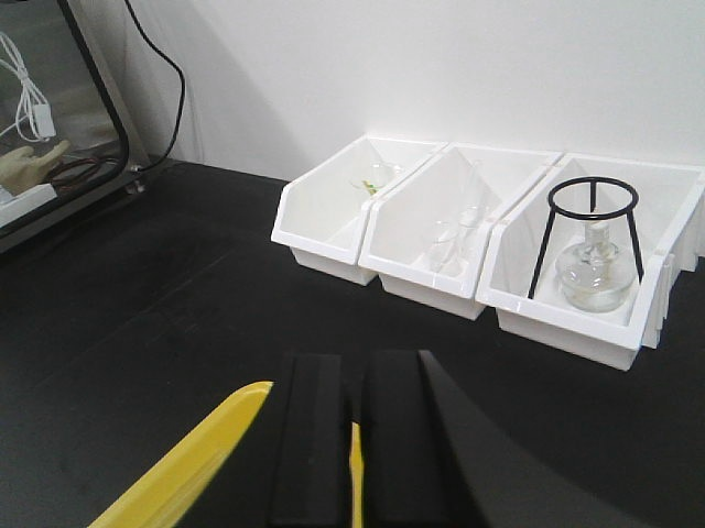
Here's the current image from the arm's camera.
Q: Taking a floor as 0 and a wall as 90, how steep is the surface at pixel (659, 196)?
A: 51 degrees.
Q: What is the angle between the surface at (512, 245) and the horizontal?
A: 81 degrees.
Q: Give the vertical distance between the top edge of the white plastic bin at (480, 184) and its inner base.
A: 0.105 metres.
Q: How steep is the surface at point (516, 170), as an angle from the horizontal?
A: 85 degrees.
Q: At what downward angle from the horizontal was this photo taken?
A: 34 degrees.
